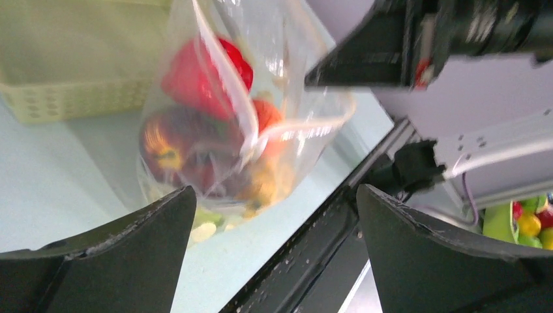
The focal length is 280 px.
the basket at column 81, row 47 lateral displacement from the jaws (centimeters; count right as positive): -25.6
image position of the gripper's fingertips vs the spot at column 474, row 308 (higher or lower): higher
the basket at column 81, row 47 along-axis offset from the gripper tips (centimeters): 26.4
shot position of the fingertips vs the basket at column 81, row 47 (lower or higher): lower
